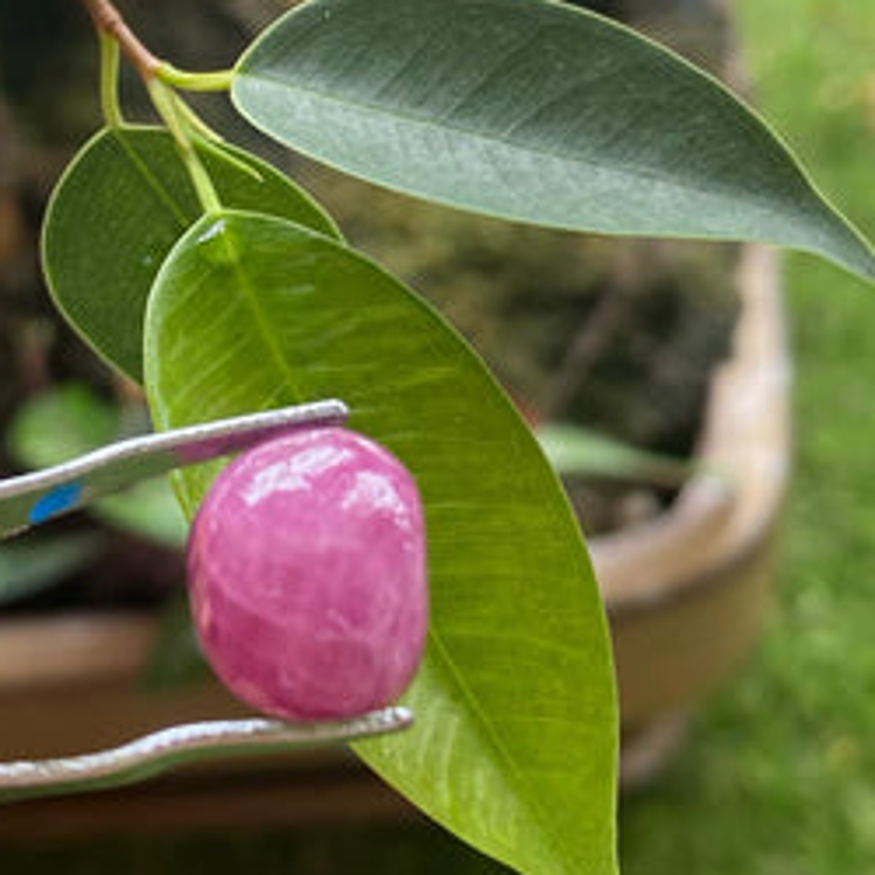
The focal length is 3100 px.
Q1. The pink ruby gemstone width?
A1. 1.0 centimeters.

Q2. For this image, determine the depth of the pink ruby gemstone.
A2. 13.0 centimeters.

